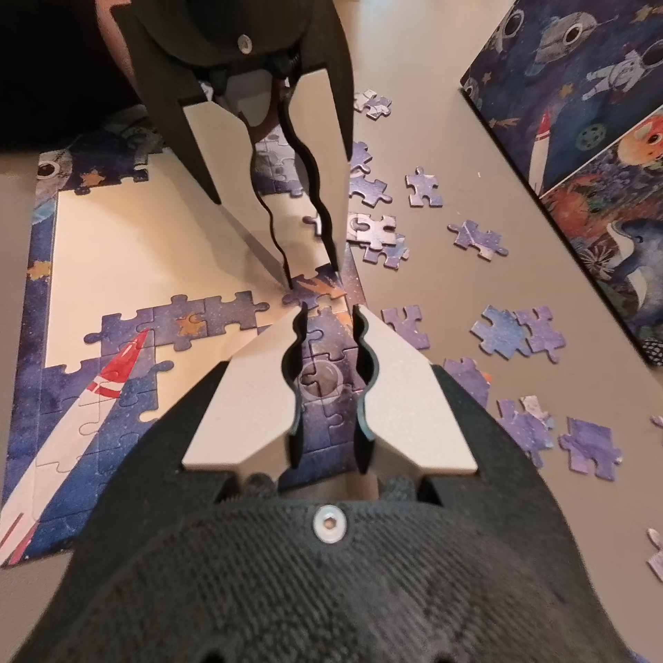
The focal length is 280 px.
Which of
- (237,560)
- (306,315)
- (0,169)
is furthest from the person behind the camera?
(0,169)

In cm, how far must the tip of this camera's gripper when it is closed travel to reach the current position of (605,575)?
21.2

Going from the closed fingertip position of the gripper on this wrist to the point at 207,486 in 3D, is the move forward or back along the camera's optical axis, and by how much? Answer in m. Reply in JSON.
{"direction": "back", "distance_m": 0.093}

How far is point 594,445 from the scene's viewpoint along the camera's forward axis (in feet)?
0.57

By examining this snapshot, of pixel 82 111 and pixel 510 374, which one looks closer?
pixel 510 374

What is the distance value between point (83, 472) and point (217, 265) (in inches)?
5.56

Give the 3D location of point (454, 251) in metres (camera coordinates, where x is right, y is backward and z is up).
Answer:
(0.096, -0.217, 0.062)

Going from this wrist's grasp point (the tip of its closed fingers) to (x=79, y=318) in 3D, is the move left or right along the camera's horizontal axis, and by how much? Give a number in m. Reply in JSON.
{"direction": "left", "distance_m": 0.160}

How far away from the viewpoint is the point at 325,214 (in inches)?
6.70

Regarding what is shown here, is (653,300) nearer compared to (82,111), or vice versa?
(653,300)

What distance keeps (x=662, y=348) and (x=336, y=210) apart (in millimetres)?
237

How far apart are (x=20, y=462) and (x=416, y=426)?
209 millimetres

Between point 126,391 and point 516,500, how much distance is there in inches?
7.58

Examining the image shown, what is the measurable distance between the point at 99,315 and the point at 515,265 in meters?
0.30

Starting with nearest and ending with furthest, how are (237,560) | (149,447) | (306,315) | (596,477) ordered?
(237,560)
(149,447)
(306,315)
(596,477)

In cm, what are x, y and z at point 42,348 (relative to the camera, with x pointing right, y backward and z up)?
(-17.6, -16.9, -1.0)

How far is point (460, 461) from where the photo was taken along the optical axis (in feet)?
0.21

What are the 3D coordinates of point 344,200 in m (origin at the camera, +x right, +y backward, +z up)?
(0.008, -0.165, 0.078)

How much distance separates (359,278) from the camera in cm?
20.3

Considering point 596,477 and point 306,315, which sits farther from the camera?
point 596,477

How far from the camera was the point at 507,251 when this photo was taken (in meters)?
0.22

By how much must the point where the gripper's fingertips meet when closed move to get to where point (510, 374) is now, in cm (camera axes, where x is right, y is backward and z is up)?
(12.1, -3.5, -4.3)

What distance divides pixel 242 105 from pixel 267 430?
0.553 feet

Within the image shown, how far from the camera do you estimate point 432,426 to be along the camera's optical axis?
0.07 m

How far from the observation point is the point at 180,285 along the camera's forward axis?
189 millimetres

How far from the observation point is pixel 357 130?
0.25m

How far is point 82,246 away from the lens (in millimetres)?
193
